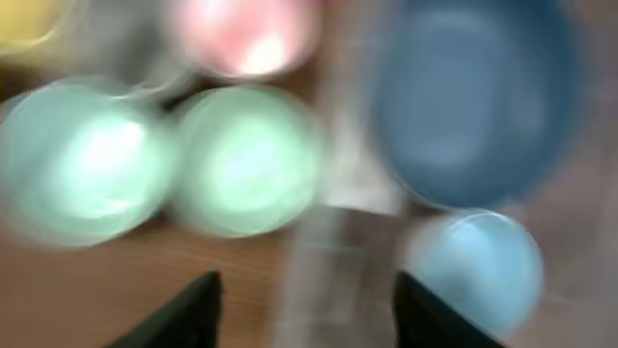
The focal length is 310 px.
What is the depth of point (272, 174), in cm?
29.9
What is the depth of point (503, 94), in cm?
30.9
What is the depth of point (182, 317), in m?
0.067
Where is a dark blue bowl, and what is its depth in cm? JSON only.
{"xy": [473, 97], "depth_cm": 31.7}
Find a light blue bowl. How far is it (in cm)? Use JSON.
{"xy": [478, 266], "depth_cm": 33.3}
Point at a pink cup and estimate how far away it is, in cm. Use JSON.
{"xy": [249, 34], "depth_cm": 22.8}
